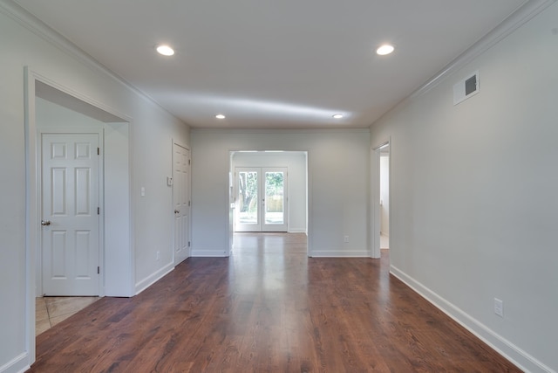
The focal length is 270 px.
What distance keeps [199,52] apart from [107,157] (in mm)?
1728

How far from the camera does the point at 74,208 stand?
10.5ft

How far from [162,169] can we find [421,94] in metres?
3.65

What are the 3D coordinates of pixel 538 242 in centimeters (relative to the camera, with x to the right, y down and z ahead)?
(172, 37, 178)

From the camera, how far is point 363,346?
2.20m

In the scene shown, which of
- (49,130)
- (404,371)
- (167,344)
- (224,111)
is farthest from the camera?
(224,111)

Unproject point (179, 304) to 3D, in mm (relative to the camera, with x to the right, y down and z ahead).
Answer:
(-1124, 1325, 3018)

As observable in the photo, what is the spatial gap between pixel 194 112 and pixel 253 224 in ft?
15.7

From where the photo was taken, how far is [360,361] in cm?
201

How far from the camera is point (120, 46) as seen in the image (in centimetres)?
232

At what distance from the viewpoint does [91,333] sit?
7.89ft

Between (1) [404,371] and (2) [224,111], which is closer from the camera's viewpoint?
(1) [404,371]

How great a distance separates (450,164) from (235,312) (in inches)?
105

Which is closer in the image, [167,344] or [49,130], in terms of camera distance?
[167,344]

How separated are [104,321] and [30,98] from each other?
207 centimetres

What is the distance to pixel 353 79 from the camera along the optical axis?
2.98 m

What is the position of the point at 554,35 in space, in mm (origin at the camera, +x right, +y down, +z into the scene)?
(1717, -939, 1668)

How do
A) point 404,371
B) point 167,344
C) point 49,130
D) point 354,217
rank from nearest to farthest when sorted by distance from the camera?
point 404,371 → point 167,344 → point 49,130 → point 354,217

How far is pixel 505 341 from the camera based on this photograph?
203 cm

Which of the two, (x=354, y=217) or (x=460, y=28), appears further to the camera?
(x=354, y=217)

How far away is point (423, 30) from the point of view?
2059mm

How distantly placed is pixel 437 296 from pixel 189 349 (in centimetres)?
256

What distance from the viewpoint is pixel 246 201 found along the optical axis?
835 cm
